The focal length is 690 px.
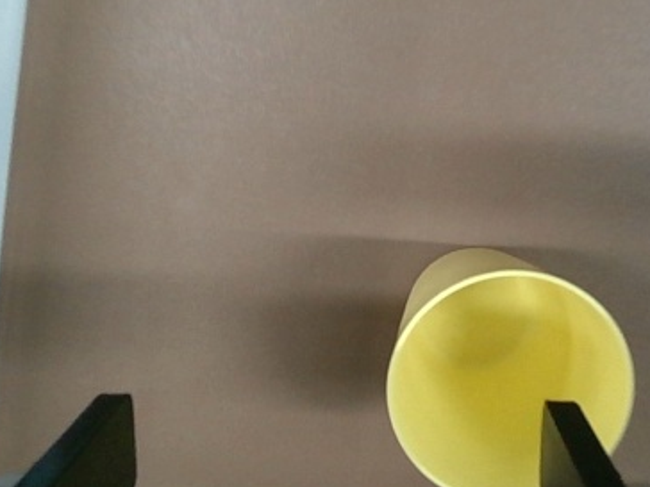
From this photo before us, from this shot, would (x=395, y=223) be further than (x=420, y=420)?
Yes

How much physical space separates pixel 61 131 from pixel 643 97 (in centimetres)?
24.1

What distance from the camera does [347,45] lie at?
0.903 ft

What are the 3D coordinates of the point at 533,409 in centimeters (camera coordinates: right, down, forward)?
(7.9, 6.3, 26.4)

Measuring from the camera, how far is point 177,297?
0.986 ft

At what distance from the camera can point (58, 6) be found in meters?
0.278

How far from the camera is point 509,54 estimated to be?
273 millimetres

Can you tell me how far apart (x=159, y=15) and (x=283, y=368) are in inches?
6.12

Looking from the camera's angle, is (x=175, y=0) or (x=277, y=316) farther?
(x=277, y=316)

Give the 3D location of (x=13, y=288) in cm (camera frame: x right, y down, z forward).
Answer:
(-13.0, 1.8, 30.3)

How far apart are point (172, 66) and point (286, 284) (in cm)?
10.1

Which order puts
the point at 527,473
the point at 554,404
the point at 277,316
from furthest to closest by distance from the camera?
the point at 277,316
the point at 527,473
the point at 554,404

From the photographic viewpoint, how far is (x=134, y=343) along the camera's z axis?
306 mm

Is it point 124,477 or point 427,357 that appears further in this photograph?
point 427,357

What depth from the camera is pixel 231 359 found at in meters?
0.305

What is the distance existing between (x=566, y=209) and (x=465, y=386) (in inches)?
3.36

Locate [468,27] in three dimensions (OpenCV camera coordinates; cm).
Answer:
(5.8, -8.8, 27.1)

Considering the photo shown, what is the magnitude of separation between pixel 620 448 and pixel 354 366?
4.91 inches

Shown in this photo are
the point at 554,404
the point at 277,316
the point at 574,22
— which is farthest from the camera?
the point at 277,316

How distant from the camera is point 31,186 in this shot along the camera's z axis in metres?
0.294

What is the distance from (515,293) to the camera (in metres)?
0.290

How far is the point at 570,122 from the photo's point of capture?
10.92 inches

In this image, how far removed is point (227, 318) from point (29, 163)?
103 millimetres
